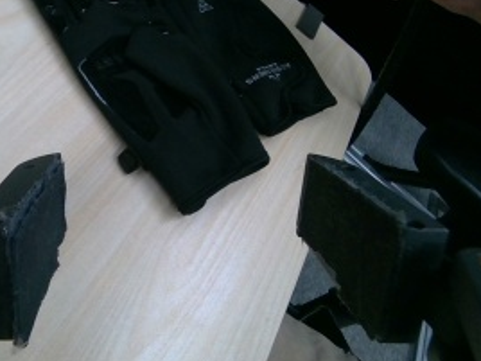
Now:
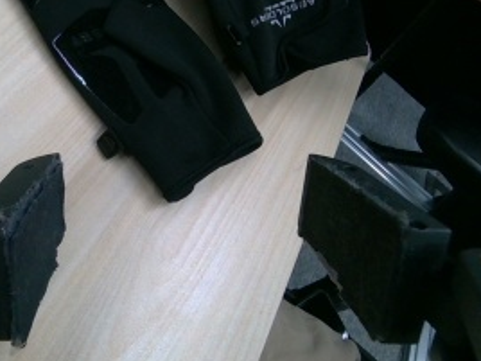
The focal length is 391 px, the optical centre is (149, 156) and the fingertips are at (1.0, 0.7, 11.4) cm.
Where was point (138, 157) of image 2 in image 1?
[155, 173]
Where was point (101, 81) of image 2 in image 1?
[121, 102]
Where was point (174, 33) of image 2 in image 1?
[188, 58]
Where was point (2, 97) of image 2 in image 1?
[33, 115]
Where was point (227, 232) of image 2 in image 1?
[236, 244]
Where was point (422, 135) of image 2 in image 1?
[419, 155]
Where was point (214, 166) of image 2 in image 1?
[225, 182]
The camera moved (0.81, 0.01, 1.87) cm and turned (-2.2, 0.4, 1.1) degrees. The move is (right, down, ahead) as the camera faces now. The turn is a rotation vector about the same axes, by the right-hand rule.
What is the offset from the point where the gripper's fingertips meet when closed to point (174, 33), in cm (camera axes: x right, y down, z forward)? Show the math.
Same point in image 1: (188, 58)
Lens distortion: small
Corrected for the turn = (188, 58) rotated by (2.2, -0.4, -1.1) degrees = (184, 41)
Disparity in x = 184 - 174 = 10 px
Pixels from centre = 184 - 149 = 35 px
Depth = (focal length * move right - pixels from centre * move ahead) / disparity = (391 * 0.81 - 35 * 1.87) / 10 = (316.71 - 65.45) / 10 = 251.26 / 10 = 25.1 cm
Right of the camera = (x - centre x) * depth / focal length = (174 - 149) * 25.1 / 391 = 1.6 cm
Down from the camera = (y - centre y) * depth / focal length = (33 - 156) * 25.1 / 391 = -7.9 cm
From the fingertips = (right, down, depth) - fingertips = (1.6, -7.9, 25.1) - (1.0, 0.7, 11.4) = (0.6, -8.6, 13.7) cm
Is that point where the fingertips would close? no
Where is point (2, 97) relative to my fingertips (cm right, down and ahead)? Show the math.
Same point in image 1: (33, 115)
Lens distortion: small
Corrected for the turn = (33, 115) rotated by (2.2, -0.4, -1.1) degrees = (29, 102)
Disparity in x = 29 - 2 = 27 px
Pixels from centre = 29 - 149 = -120 px
Depth = (focal length * move right - pixels from centre * move ahead) / disparity = (391 * 0.81 - (-120) * 1.87) / 27 = (316.71 - (-224.4)) / 27 = 541.11 / 27 = 20.0 cm
Right of the camera = (x - centre x) * depth / focal length = (2 - 149) * 20.0 / 391 = -7.5 cm
Down from the camera = (y - centre y) * depth / focal length = (97 - 156) * 20.0 / 391 = -3.0 cm
From the fingertips = (right, down, depth) - fingertips = (-7.5, -3.0, 20.0) - (1.0, 0.7, 11.4) = (-8.5, -3.7, 8.6) cm
Is that point where the fingertips would close? no
